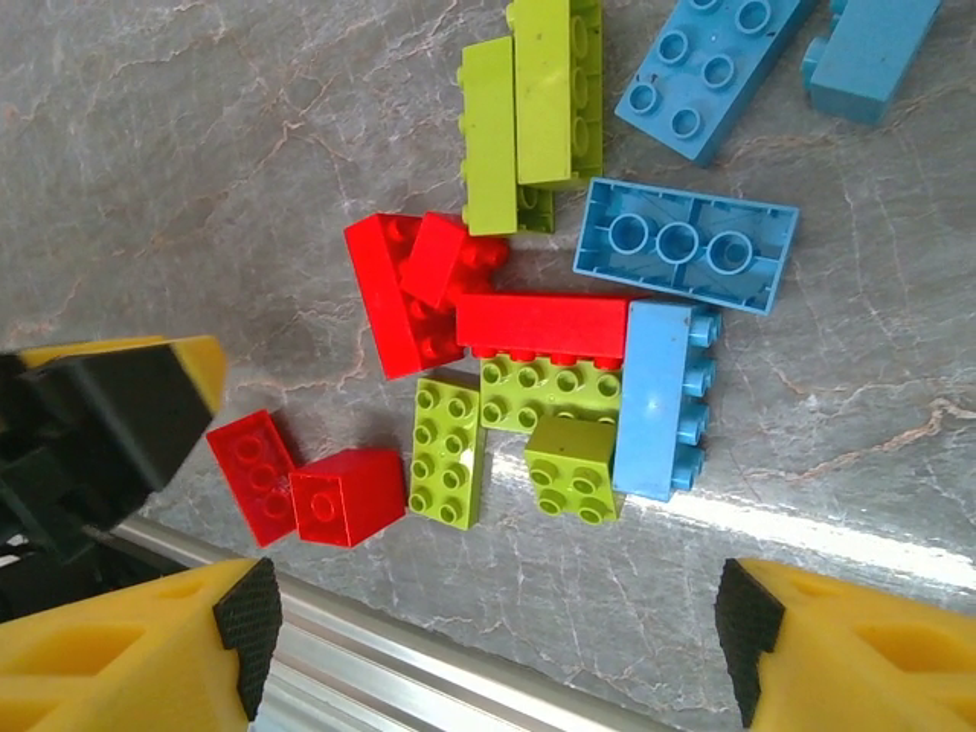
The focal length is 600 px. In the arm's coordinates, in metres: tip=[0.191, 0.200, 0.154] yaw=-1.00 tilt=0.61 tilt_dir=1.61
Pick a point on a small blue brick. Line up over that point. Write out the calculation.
Small blue brick: at (668, 372)
Spot straight below the gripper: (676, 427)
Offset right in the image ~ -0.002 m
Offset up in the image ~ 0.017 m
Image right, in the arm's axes = (cos(yaw), sin(yaw)) = (cos(-1.00), sin(-1.00)) = (0.540, -0.841)
Image up, in the arm's axes = (-sin(yaw), cos(yaw)) = (0.841, 0.540)
Move = offset right * image right + offset up * image up = -0.002 * (0.540, -0.841) + 0.017 * (0.841, 0.540) = (0.013, 0.011) m
New position = tip + move = (0.191, 0.200) + (0.013, 0.011) = (0.204, 0.211) m
Distance to move = sqrt(0.013**2 + 0.011**2) = 0.017 m
Lined up before moving (within 0.02 m)? 0.017 < 0.02, so yes
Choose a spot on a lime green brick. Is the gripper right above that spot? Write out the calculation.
Lime green brick: at (557, 31)
Spot straight below the gripper: (676, 427)
Offset right in the image ~ -0.042 m
Offset up in the image ~ 0.122 m
Image right, in the arm's axes = (cos(yaw), sin(yaw)) = (cos(-1.00), sin(-1.00)) = (0.540, -0.841)
Image up, in the arm's axes = (-sin(yaw), cos(yaw)) = (0.841, 0.540)
Move = offset right * image right + offset up * image up = -0.042 * (0.540, -0.841) + 0.122 * (0.841, 0.540) = (0.080, 0.101) m
New position = tip + move = (0.191, 0.200) + (0.080, 0.101) = (0.271, 0.301) m
Distance to move = sqrt(0.080**2 + 0.101**2) = 0.129 m
Lined up (within 0.02 m)? 0.129 >= 0.02, so no
